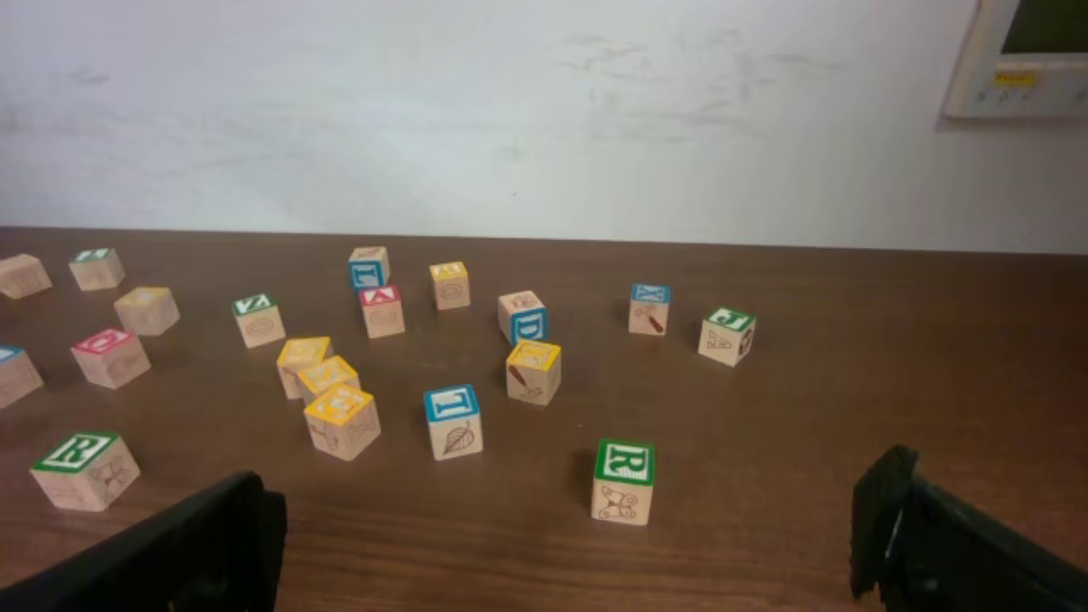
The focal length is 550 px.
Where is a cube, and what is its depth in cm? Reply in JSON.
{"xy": [89, 470], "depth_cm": 29.5}
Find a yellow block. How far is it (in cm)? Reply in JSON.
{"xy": [534, 356], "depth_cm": 37.9}
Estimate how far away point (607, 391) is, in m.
0.397
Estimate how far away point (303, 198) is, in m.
0.646
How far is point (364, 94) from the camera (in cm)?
58.1
